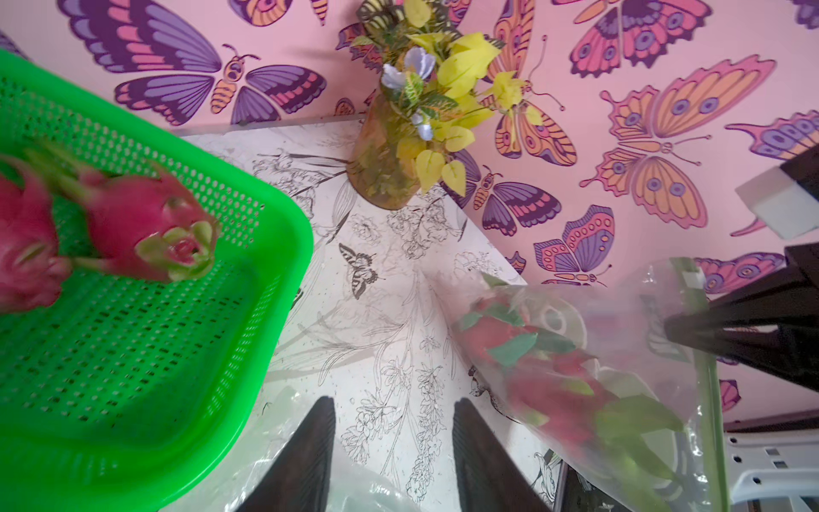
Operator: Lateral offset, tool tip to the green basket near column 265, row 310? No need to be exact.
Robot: left by 12 centimeters
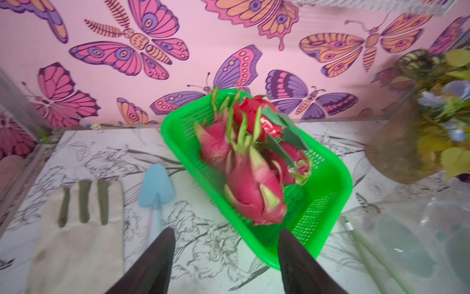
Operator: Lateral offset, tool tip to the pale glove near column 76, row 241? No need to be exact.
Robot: left by 26 centimeters
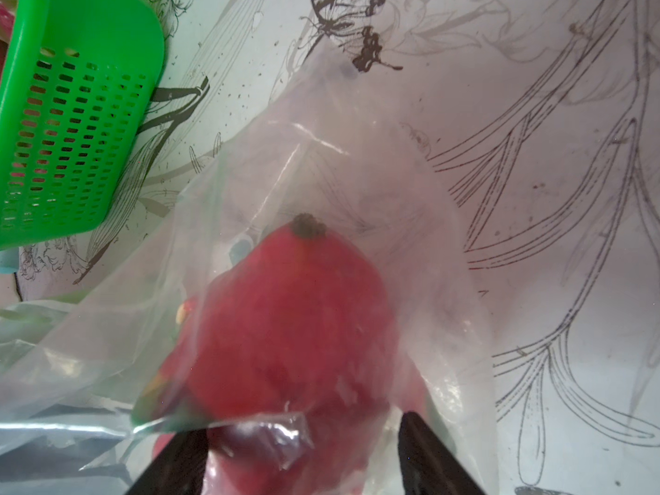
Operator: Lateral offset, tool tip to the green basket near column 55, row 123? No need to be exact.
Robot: left by 16 centimeters
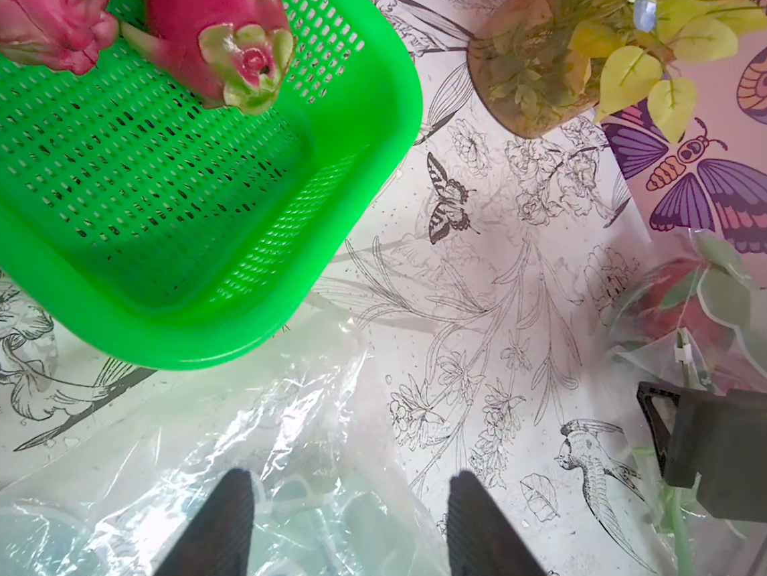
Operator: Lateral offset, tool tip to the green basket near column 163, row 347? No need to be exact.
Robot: left by 8 centimeters
